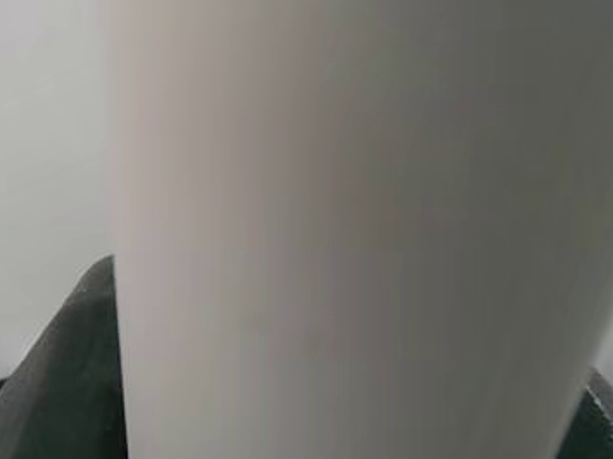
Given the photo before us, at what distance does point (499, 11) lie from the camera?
0.167ft

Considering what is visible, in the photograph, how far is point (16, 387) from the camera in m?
0.062

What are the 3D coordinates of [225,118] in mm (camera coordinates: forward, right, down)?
(55, -6, -9)

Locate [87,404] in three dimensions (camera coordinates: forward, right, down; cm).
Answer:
(5.9, -1.9, 1.5)

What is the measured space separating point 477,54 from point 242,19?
1.7cm

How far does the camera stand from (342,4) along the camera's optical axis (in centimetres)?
5.1

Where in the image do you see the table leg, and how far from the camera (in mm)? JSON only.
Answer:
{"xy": [351, 240], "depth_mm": 57}

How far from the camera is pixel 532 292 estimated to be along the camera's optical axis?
2.40 inches

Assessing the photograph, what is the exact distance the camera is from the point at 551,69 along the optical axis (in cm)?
5.3

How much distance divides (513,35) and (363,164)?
0.014 meters

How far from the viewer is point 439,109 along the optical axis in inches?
2.10

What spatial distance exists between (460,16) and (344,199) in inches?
0.62

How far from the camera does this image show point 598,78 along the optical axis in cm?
5.4

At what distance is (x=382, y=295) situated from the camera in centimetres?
5.9
